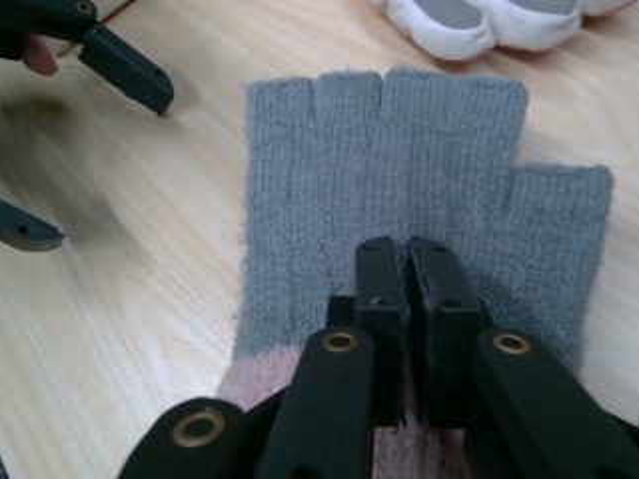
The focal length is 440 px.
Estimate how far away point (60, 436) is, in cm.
15.7
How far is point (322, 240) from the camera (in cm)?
13.0
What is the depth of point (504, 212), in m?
0.122
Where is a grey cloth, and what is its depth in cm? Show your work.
Location: (384, 152)
Opposite edges: (247, 212), (607, 221)
Size in pixels = √((607 − 247)² + (221 − 212)²) = 360 px
Physical size ≈ 10.5 cm
Distance = focal length × physical size ÷ size in pixels = 440 × 10.5 ÷ 360 = 12.8 cm
